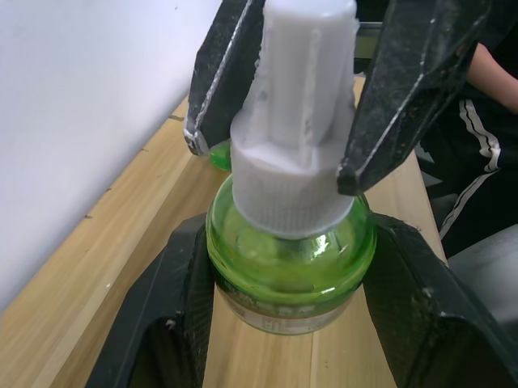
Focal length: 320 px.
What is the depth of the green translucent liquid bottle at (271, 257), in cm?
7.1
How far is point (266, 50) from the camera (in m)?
0.051
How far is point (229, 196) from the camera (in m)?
0.071
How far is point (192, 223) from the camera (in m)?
0.078
